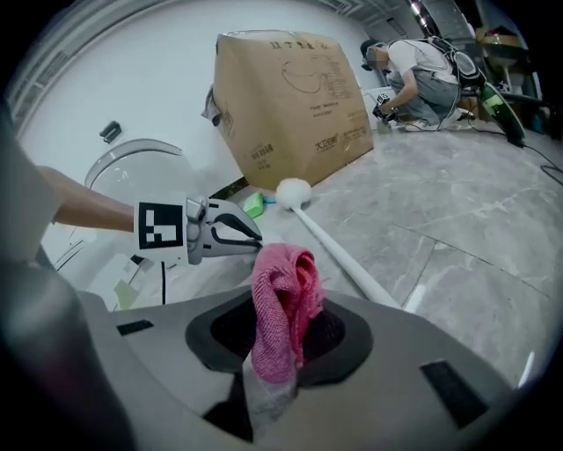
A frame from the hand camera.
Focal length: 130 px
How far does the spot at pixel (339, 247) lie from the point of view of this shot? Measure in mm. 202 mm
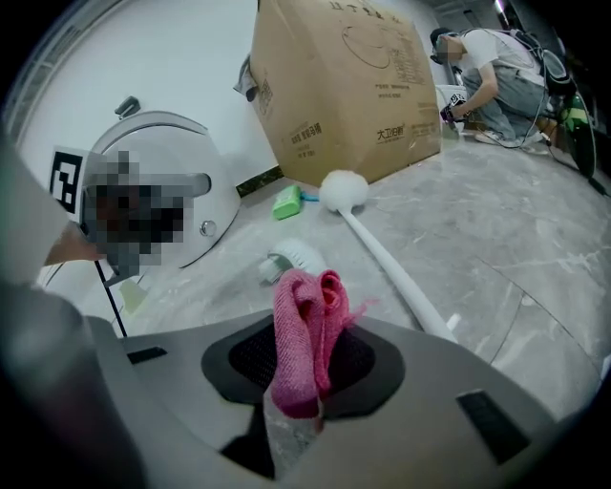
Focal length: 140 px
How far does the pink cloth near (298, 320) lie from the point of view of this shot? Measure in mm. 73 mm
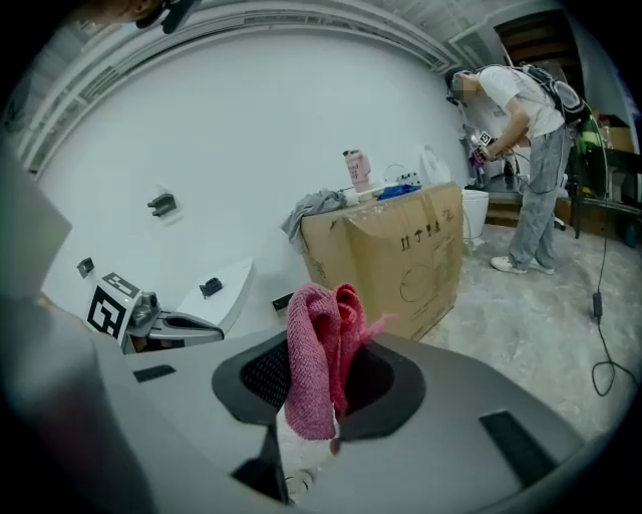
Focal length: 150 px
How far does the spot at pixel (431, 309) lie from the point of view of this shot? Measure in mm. 522 mm
